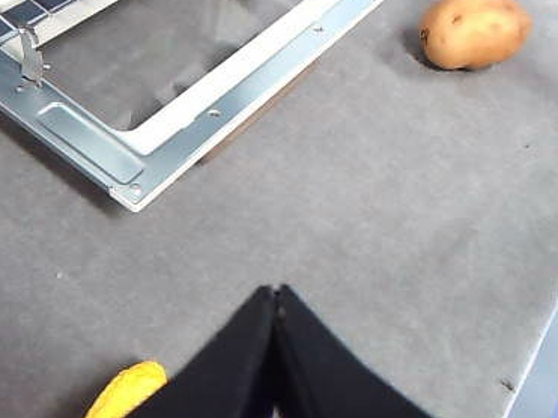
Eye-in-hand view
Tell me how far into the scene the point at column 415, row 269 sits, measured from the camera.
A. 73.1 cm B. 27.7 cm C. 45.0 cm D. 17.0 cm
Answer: C.
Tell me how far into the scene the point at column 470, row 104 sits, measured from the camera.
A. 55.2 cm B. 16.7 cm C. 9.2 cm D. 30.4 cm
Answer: A.
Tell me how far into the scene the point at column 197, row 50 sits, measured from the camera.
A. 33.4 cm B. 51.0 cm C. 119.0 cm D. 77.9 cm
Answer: B.
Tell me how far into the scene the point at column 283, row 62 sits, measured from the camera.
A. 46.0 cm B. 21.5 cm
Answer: A.
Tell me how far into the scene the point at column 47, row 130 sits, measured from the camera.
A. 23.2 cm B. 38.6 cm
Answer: B.
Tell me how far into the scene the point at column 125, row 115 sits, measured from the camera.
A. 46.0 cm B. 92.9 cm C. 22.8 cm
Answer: A.
